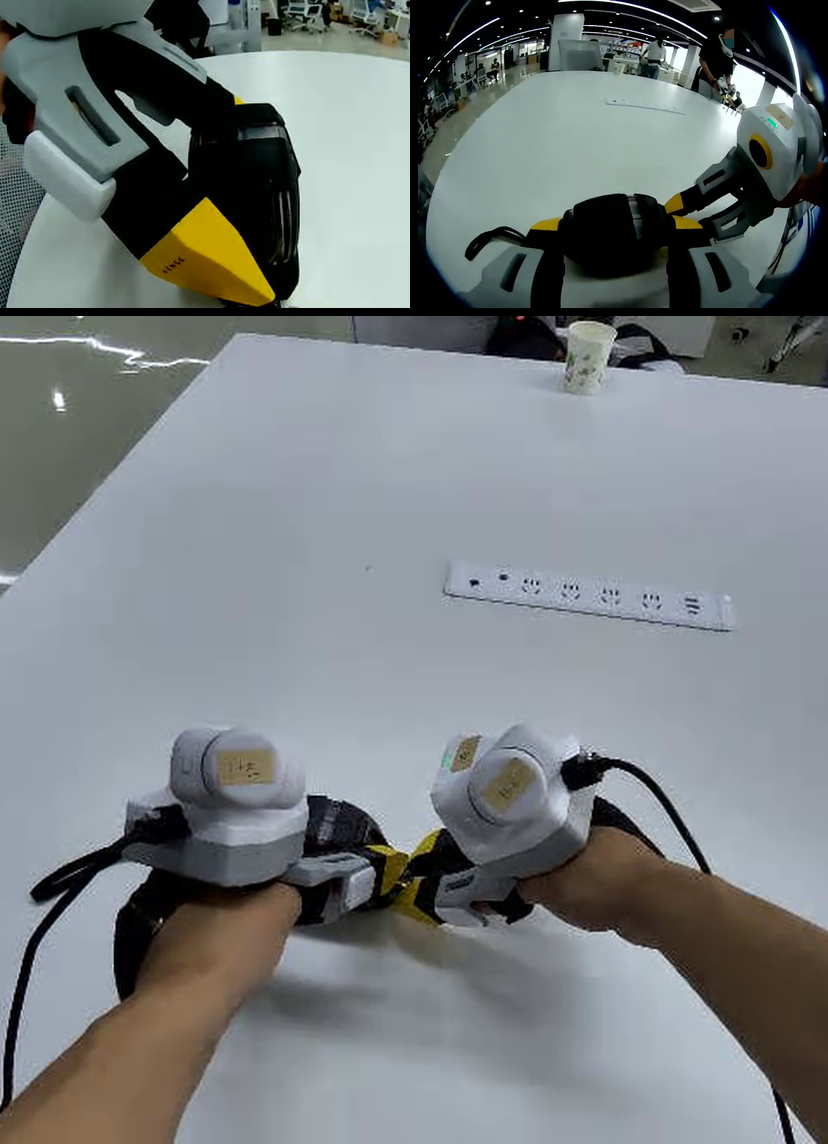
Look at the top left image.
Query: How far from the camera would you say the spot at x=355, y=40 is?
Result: 11 feet
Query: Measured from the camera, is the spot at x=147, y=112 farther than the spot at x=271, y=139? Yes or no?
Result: Yes
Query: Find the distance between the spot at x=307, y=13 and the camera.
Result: 12 feet
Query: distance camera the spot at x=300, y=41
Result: 11 feet
